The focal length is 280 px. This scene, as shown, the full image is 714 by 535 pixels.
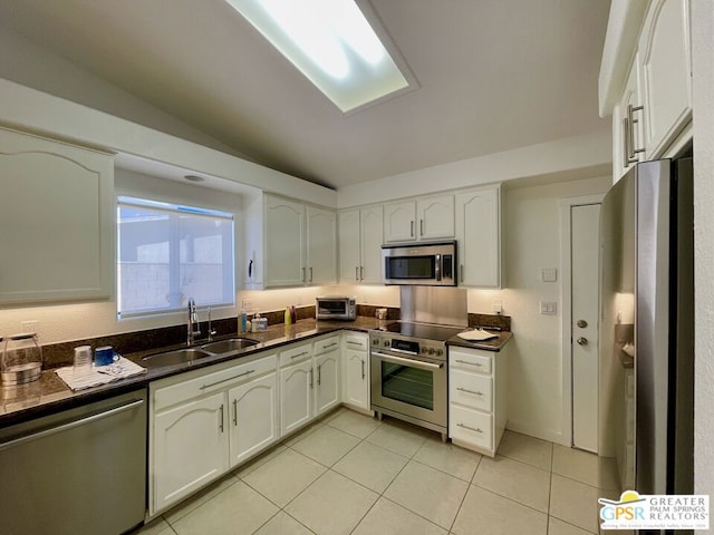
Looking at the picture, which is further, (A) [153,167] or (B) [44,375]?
(A) [153,167]

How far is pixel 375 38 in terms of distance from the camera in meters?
1.74

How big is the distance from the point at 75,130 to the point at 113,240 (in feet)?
2.09

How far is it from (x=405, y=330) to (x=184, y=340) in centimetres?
198

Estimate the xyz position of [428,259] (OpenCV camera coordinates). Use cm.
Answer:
(69, -8, 270)

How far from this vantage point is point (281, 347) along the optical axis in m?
2.36

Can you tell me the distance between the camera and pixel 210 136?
8.62 feet

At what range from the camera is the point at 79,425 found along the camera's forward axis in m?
1.36

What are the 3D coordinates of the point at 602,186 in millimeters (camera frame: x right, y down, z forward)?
(1997, -657, 2268)

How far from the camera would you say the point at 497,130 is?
86.8 inches

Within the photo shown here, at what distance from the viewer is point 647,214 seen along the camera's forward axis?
2.20 ft

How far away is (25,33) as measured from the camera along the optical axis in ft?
5.56

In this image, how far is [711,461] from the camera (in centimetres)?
41

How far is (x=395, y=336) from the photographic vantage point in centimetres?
261

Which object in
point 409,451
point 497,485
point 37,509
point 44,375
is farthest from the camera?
point 409,451

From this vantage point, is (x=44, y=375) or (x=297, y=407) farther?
(x=297, y=407)

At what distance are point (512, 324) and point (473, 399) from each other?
851mm

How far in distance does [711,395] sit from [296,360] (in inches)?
94.9

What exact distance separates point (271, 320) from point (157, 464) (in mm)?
1549

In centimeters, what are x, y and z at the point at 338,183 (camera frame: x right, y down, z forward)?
(-22, -99, 330)

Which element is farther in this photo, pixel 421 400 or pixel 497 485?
pixel 421 400

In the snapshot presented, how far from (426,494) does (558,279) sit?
78.7 inches

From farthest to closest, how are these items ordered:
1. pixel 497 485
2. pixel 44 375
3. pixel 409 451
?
1. pixel 409 451
2. pixel 497 485
3. pixel 44 375
